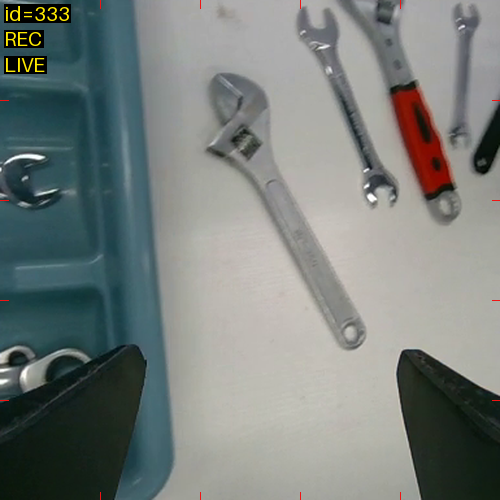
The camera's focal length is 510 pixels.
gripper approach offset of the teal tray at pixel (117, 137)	16.4 centimetres.
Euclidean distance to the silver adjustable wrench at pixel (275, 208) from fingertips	27.1 centimetres.
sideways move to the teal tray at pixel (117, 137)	9.0 centimetres left.
